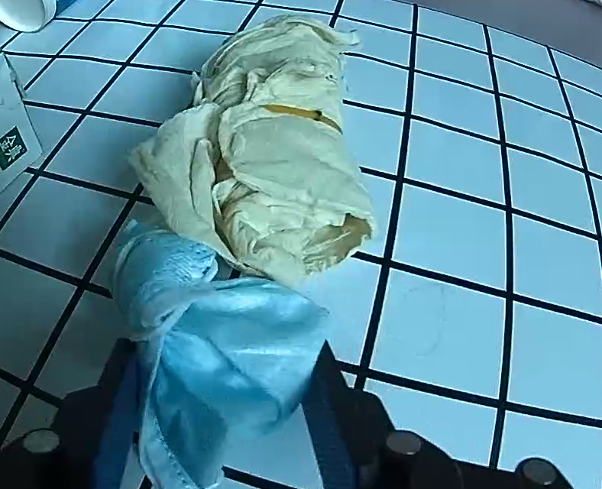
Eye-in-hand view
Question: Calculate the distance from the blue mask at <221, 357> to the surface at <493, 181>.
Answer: 133mm

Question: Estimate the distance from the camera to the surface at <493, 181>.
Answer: 178mm

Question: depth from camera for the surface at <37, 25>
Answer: 221mm

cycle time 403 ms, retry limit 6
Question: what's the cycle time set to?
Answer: The cycle time is 403 ms.

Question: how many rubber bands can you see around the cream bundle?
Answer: Just one

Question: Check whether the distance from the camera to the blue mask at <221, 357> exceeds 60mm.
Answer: Yes

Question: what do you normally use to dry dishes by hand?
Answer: A dish towel

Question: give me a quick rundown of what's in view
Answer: A crumpled blue mask sits between the dark gripper jaws at the bottom, right next to a rolled cream bundle. They're on a white surface with a black grid pattern. Part of a white cup and a pale item with a small green logo show at the left edge.

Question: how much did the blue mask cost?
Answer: Can't tell from the photo

